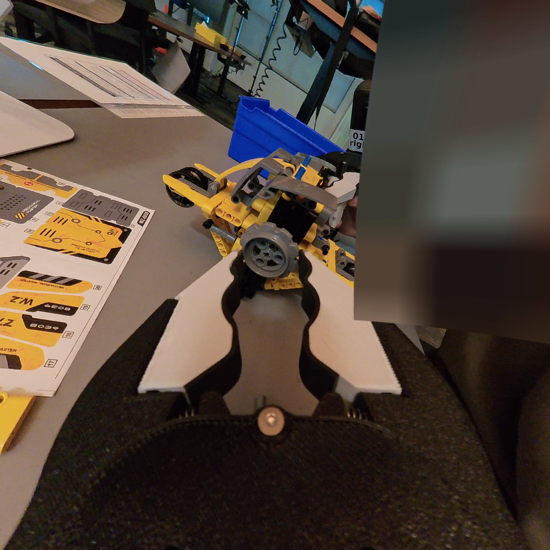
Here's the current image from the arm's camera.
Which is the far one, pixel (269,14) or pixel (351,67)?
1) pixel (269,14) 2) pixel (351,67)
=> 1) pixel (269,14)
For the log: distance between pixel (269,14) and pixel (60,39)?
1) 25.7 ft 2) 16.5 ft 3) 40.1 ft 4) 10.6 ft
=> 2) 16.5 ft
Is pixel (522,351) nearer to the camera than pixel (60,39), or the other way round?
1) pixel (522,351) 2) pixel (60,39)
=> 1) pixel (522,351)
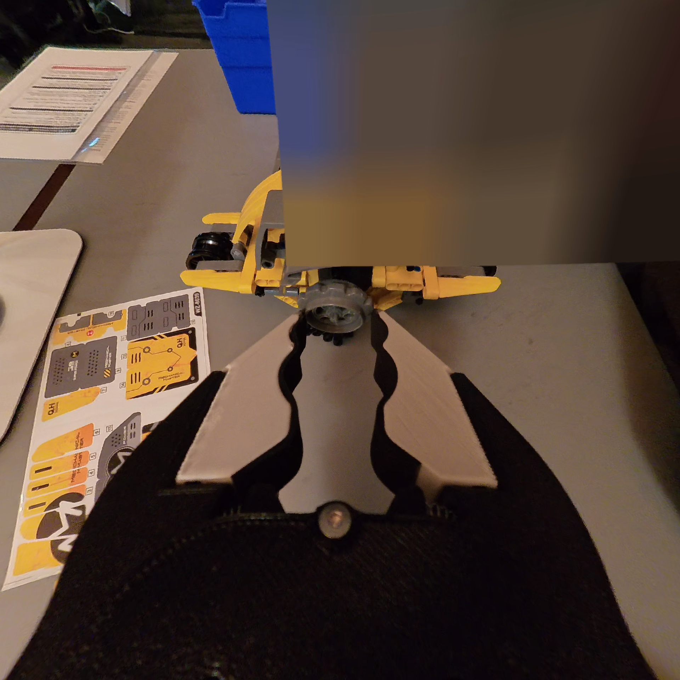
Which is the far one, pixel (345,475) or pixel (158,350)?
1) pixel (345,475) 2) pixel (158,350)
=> 2) pixel (158,350)
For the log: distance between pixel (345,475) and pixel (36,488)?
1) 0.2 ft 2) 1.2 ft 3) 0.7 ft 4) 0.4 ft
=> 3) 0.7 ft
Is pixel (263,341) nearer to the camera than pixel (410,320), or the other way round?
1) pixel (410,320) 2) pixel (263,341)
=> 2) pixel (263,341)
